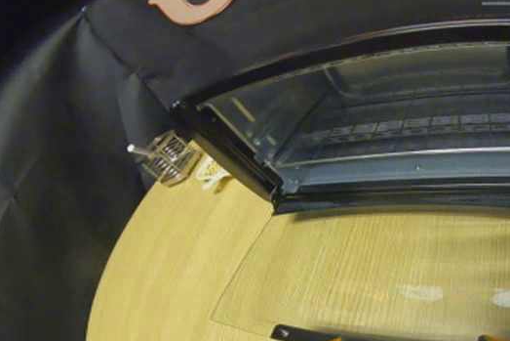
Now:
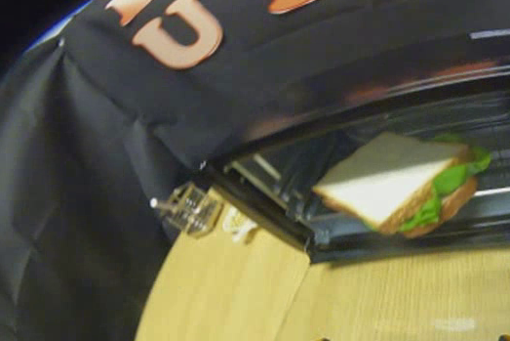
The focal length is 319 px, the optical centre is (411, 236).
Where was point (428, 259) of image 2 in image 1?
[397, 218]
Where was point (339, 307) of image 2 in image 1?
[297, 262]
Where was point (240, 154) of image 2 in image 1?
[218, 92]
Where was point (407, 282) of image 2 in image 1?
[371, 242]
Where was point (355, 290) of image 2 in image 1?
[315, 245]
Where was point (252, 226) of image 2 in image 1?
[224, 174]
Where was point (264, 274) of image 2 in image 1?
[227, 224]
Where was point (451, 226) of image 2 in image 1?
[426, 184]
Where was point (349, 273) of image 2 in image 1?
[312, 226]
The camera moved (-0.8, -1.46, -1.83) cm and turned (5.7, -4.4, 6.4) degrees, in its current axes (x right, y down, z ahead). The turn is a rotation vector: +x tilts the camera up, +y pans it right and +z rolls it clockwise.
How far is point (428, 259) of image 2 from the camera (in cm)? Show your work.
Match in image 1: (397, 218)
Lens distortion: small
With the camera's turn undone = (397, 218) rotated by (-5.7, 4.4, -6.4) degrees = (421, 250)
Shift in y = 250 − 259 = -9 px, too small to triangulate
Depth ≈ 33.2 cm
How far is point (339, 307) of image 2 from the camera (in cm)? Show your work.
Match in image 1: (297, 262)
Lens distortion: too large to triangulate
Depth ≈ 34.1 cm
